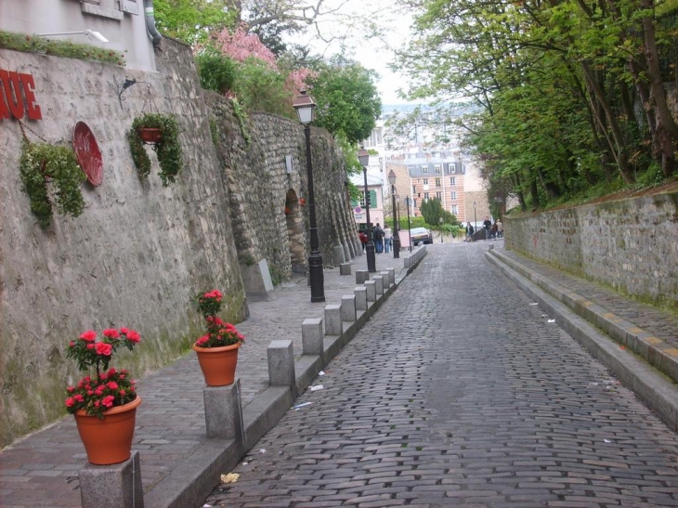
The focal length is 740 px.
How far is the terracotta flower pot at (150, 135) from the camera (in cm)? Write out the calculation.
Endpoints: (140, 135), (161, 135)
Physical size ≈ 28.2 cm
Apparent size = 161 − 140 = 21 px
Depth = focal length × physical size / apparent size = 740 × 28.2 / 21 = 993.7 cm
